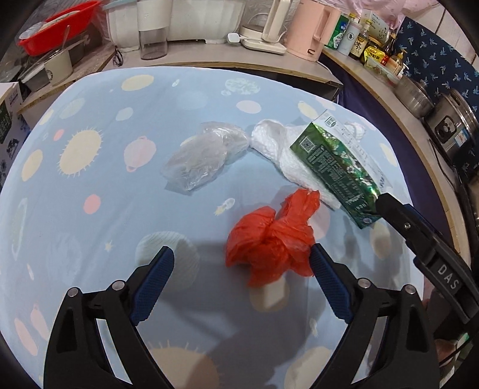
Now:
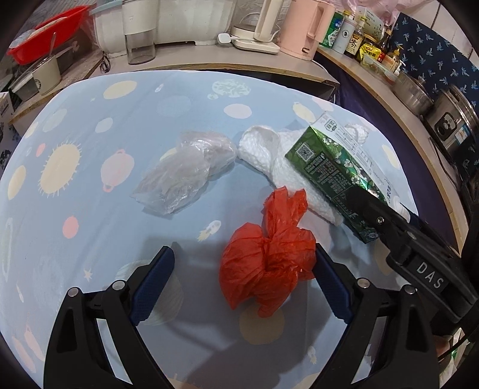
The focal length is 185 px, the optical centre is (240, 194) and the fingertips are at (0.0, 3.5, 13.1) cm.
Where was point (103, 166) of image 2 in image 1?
[126, 149]
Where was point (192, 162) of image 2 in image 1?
[213, 146]
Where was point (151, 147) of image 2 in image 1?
[171, 134]
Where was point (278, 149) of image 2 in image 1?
[285, 140]
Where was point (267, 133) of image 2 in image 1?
[275, 126]
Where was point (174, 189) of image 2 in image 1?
[197, 168]
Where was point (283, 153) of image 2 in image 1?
[289, 144]
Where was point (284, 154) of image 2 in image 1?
[289, 146]
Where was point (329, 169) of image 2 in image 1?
[327, 159]
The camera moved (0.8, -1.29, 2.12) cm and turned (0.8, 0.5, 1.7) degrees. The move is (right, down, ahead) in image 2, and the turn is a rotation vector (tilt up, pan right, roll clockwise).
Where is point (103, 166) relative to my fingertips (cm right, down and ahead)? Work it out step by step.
Match in image 1: (126, 149)
Lens distortion: too large to triangulate
Estimated depth: about 13.1 cm
Right of the camera: about -12.3 cm
Down from the camera: about -2.5 cm
Offset = (right, down, depth) - fingertips = (-12.3, -2.5, 13.1) - (0.0, 3.5, 13.1) = (-12.3, -6.0, 0.0) cm
If I closed now, would that point be between the fingertips? no
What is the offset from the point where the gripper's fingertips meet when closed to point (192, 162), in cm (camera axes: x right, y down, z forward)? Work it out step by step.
Match in image 1: (213, 146)
Lens distortion: small
Corrected for the turn = (213, 146) rotated by (-0.8, -0.5, -1.7) degrees = (210, 150)
Parallax in x = 210 - 192 = 18 px
Pixels from centre = 210 - 240 = -30 px
Depth = (focal length * move right - pixels from centre * move ahead) / parallax = (185 * 0.8 - (-30) * 2.12) / 18 = (148 - (-63.6)) / 18 = 211.6 / 18 = 11.8 cm
Right of the camera = (x - centre x) * depth / focal length = (192 - 240) * 11.8 / 185 = -3.1 cm
Down from the camera = (y - centre y) * depth / focal length = (162 - 194) * 11.8 / 185 = -2.0 cm
Offset = (right, down, depth) - fingertips = (-3.1, -2.0, 11.8) - (0.0, 3.5, 13.1) = (-3.1, -5.5, -1.3) cm
If I closed now, would that point be between the fingertips? no
